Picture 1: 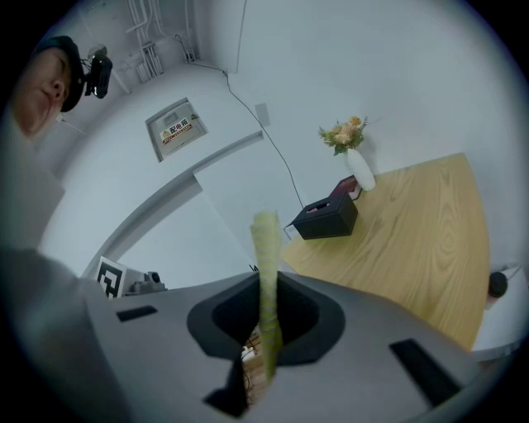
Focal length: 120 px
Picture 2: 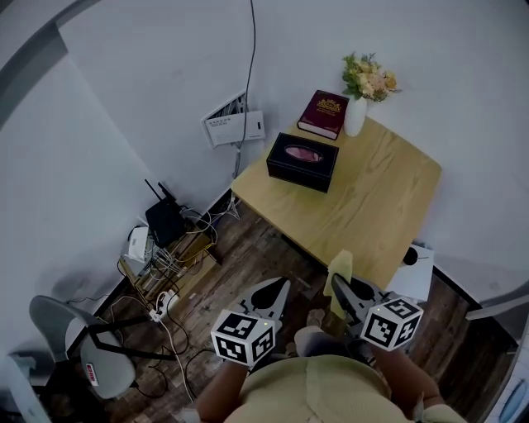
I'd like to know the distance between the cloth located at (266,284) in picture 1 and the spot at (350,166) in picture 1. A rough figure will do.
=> 56 cm
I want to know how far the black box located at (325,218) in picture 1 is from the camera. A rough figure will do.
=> 36 cm
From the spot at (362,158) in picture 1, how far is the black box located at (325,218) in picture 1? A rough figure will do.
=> 32 cm
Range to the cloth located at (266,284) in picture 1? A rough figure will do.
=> 9 cm
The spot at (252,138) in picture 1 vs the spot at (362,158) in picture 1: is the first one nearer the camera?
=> nope
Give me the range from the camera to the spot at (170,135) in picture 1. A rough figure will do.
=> 83 cm
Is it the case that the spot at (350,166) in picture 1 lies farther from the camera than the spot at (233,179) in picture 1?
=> nope
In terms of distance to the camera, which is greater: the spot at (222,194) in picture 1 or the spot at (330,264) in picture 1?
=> the spot at (222,194) in picture 1
